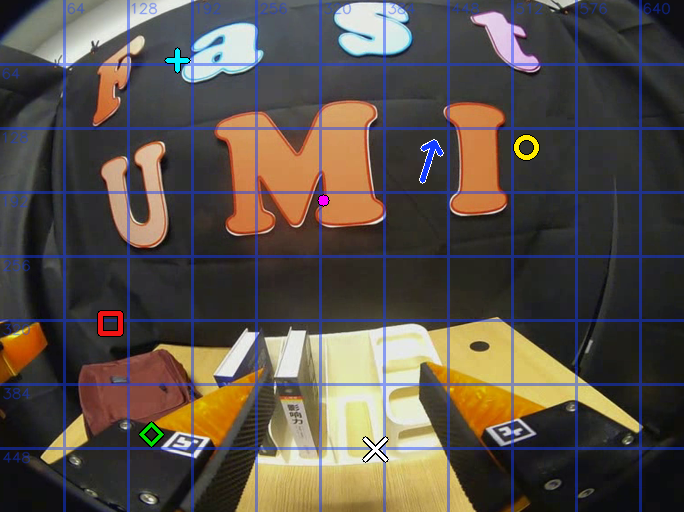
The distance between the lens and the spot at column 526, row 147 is 0.587 m.
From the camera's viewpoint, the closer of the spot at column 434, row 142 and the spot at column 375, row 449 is the spot at column 375, row 449.
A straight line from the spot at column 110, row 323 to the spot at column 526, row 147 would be 1.423 m long.
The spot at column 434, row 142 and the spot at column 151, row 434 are 0.694 m apart.
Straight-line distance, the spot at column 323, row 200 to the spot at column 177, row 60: 0.626 m.
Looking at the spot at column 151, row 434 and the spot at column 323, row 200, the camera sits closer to the spot at column 151, row 434.
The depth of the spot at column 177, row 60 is 0.495 m.
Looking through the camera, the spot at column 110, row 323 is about 0.721 m away.
